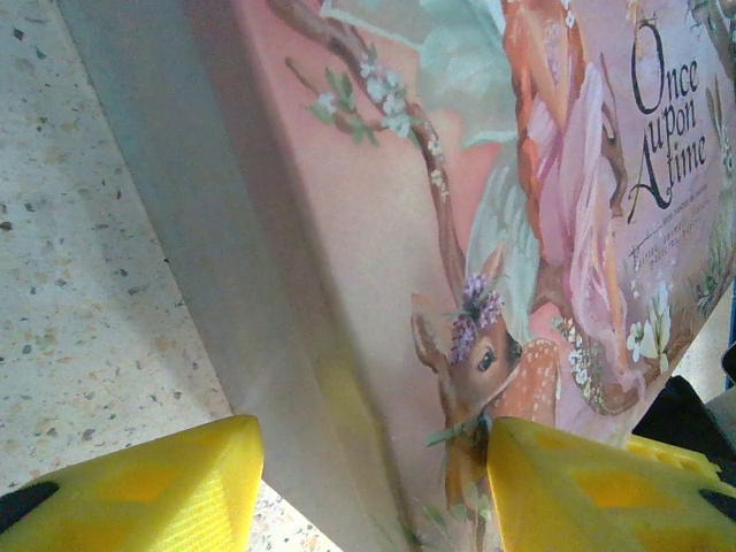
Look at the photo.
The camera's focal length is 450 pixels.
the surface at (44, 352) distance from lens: 4.4 inches
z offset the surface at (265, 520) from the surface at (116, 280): 1.3 inches
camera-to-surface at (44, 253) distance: 4.3 inches
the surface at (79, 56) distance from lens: 4.4 inches
